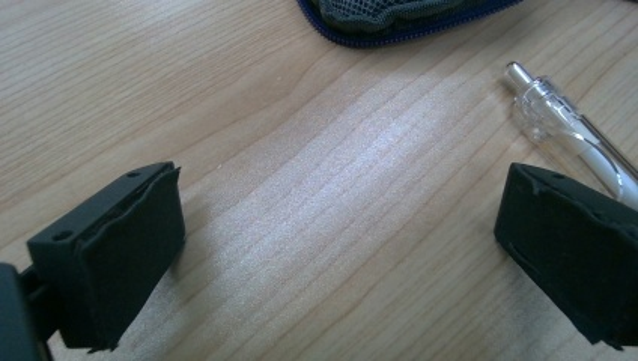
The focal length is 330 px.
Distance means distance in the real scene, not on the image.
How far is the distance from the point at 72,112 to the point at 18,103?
2.0 centimetres

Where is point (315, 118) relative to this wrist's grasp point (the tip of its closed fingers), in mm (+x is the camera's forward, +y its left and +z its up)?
(1, 11, 24)

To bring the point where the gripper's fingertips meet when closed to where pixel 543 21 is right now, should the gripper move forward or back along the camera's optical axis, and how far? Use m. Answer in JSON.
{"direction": "forward", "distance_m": 0.020}

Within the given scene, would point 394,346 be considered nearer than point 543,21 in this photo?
Yes

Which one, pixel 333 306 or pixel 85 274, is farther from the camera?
pixel 333 306

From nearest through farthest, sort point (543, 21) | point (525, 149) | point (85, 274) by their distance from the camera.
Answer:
1. point (85, 274)
2. point (525, 149)
3. point (543, 21)

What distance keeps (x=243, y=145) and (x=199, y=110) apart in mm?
21

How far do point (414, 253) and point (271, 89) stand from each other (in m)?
0.074

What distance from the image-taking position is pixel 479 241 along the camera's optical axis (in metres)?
0.097

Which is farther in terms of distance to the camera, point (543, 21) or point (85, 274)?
point (543, 21)

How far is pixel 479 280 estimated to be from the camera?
0.304 feet

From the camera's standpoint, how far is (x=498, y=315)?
89mm

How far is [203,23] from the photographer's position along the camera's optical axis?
13.0 centimetres

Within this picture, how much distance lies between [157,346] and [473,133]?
116mm

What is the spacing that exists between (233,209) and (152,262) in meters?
0.031

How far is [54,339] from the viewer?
0.077 m

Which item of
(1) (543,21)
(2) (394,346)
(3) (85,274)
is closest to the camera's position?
(3) (85,274)

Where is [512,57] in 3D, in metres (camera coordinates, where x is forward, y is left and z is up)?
(0.124, -0.074, 0.047)

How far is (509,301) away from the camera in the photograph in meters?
0.090

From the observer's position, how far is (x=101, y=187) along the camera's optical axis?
103 millimetres

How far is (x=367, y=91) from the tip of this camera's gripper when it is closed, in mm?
36

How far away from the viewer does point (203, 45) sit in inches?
4.92

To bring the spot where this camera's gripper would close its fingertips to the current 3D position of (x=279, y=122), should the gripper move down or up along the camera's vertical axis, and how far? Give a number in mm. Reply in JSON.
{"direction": "up", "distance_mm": 22}

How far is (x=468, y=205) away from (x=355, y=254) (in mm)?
39

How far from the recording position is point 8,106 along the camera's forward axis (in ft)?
0.373

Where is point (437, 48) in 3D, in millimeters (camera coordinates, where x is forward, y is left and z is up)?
(126, -46, 51)

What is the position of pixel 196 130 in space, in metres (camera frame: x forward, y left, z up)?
(0.111, 0.042, 0.017)
